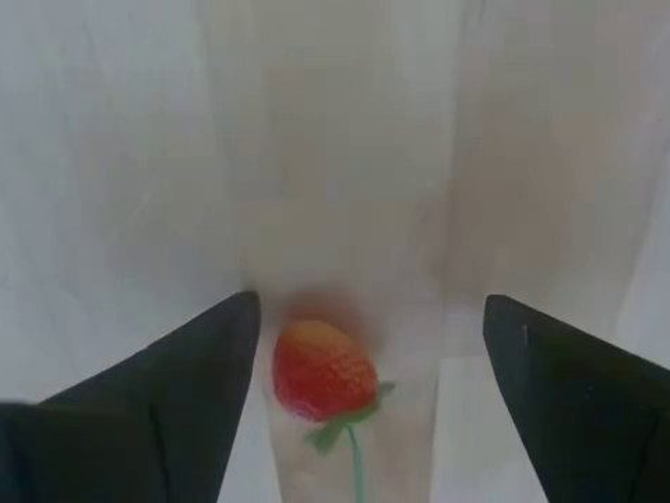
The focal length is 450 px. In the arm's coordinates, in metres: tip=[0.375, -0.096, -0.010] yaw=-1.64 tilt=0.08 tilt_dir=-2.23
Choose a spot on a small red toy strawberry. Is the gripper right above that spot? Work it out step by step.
Small red toy strawberry: at (325, 370)
Spot straight below the gripper: (369, 329)
Error right in the picture ≈ -0.012 m
Error up in the picture ≈ -0.003 m
Picture right, in the arm's axes = (cos(yaw), sin(yaw)) = (cos(-1.64), sin(-1.64)) = (-0.069, -0.998)
Picture up, in the arm's axes = (-sin(yaw), cos(yaw)) = (0.998, -0.069)
Move = error right × picture right + error up × picture up = -0.012 × (-0.069, -0.998) + (-0.003) × (0.998, -0.069) = (-0.002, 0.012) m
Target = tip + move = (0.375, -0.096) + (-0.002, 0.012) = (0.373, -0.084) m
Distance to move = √((-0.002)² + 0.012²) = 0.012 m
Lined up (within 0.02 m)? 0.012 < 0.02, so yes
